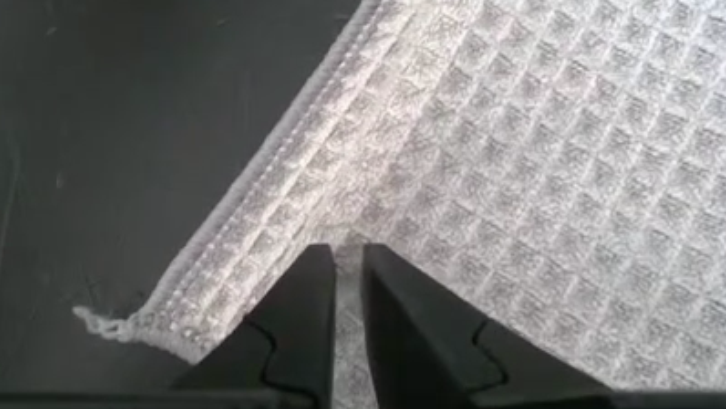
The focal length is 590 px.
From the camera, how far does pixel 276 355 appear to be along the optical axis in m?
0.066

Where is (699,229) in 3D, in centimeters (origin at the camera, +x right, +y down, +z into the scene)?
(6.1, 0.4, 11.6)

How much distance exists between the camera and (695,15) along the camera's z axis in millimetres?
124

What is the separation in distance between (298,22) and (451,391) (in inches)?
3.63

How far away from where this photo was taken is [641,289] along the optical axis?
0.377ft

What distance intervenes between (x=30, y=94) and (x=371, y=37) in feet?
0.262

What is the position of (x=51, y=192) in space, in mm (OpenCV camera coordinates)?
(-70, -3, 125)

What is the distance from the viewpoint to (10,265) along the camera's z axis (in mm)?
123

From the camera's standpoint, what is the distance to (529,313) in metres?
0.115

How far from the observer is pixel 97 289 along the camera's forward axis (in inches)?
4.82

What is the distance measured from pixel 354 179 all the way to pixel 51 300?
70 millimetres

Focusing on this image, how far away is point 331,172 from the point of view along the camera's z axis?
12.3cm

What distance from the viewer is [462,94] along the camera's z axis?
0.392 feet

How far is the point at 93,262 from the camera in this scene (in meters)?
0.123

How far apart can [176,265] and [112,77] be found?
46 mm

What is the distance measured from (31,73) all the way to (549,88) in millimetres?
115

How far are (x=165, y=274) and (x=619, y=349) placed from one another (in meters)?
0.089

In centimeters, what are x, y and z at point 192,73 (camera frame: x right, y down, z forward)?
(-3.9, -2.9, 12.8)
